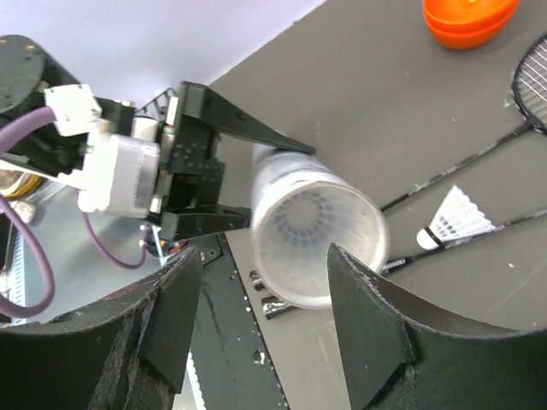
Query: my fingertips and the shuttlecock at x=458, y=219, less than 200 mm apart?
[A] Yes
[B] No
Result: B
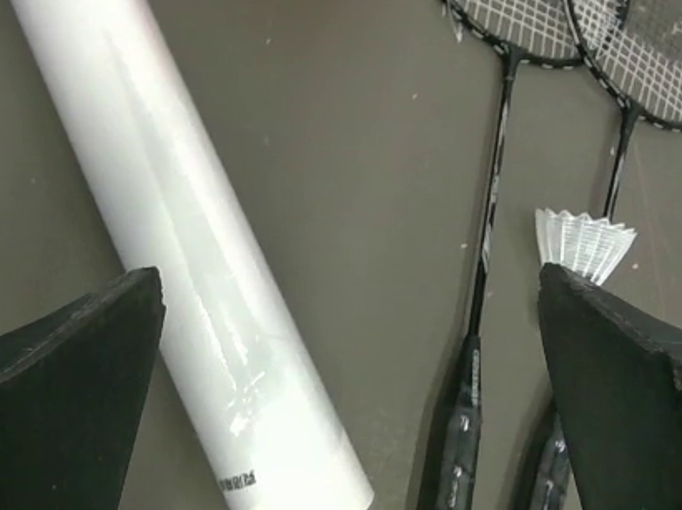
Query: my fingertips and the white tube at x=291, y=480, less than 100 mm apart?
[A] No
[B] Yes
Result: A
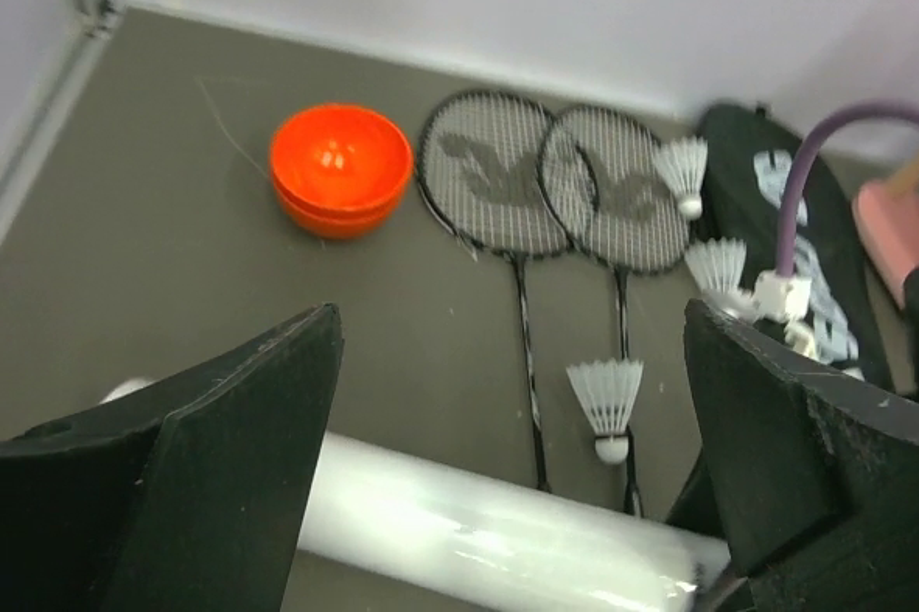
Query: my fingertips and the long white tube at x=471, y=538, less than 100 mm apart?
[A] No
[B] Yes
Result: A
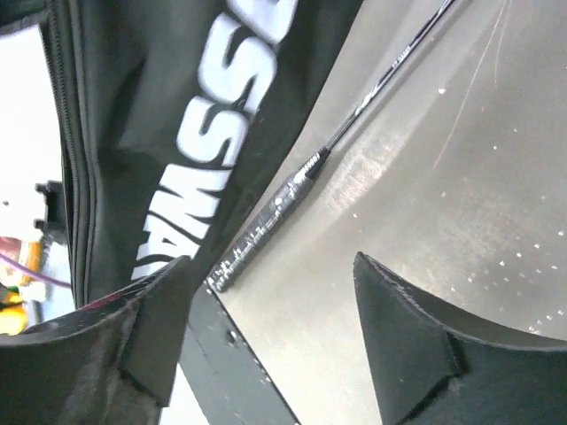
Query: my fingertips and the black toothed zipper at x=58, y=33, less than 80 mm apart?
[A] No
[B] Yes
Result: A
